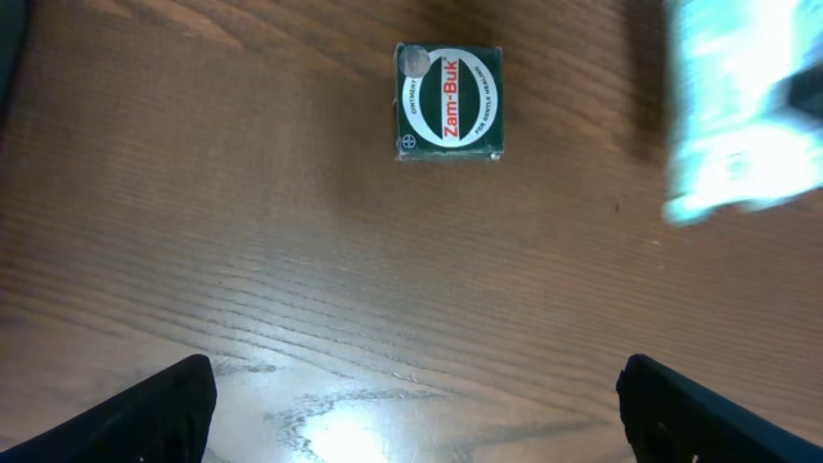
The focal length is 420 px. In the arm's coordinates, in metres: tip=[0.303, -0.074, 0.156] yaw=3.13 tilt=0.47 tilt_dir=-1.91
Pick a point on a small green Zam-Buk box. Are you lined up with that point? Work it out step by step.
Small green Zam-Buk box: pixel (450, 76)
Going straight down, the gripper lands at: (369, 284)
Error right in the picture ≈ 0.044 m
Error up in the picture ≈ 0.122 m
Picture right, in the arm's axes = (cos(yaw), sin(yaw)) = (cos(3.13), sin(3.13)) = (-1.000, 0.012)
Picture up, in the arm's axes = (-sin(yaw), cos(yaw)) = (-0.012, -1.000)
Move = error right × picture right + error up × picture up = 0.044 × (-1.000, 0.012) + 0.122 × (-0.012, -1.000) = (-0.045, -0.121) m
Target = tip + move = (0.303, -0.074) + (-0.045, -0.121) = (0.258, -0.195) m
Length of the move = √((-0.045)² + (-0.121)²) = 0.129 m
Lined up (within 0.02 m)? 0.129 ≥ 0.02, so no
